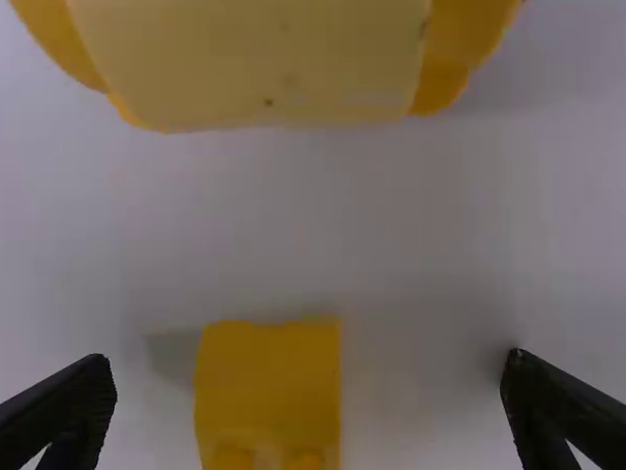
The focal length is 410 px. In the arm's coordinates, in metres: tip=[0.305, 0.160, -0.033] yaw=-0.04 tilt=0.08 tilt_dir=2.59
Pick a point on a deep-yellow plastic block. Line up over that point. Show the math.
Deep-yellow plastic block: at (268, 392)
Going straight down, the gripper lands at: (306, 375)
Gap right in the image ~ -0.006 m
Gap up in the image ~ 0.008 m (measured in the arm's xy plane; from this camera angle, the point appears below the landing spot)
Image right, in the arm's axes = (cos(yaw), sin(yaw)) = (cos(-0.04), sin(-0.04)) = (0.999, -0.040)
Image up, in the arm's axes = (-sin(yaw), cos(yaw)) = (0.040, 0.999)
Move = gap right * image right + gap up * image up = -0.006 * (0.999, -0.040) + 0.008 * (0.040, 0.999) = (-0.006, 0.008) m
New position = tip + move = (0.305, 0.160) + (-0.006, 0.008) = (0.299, 0.168) m
Length of the move = sqrt((-0.006)**2 + 0.008**2) = 0.010 m
Lined up to begin with (within 0.02 m)? 0.010 < 0.02, so yes
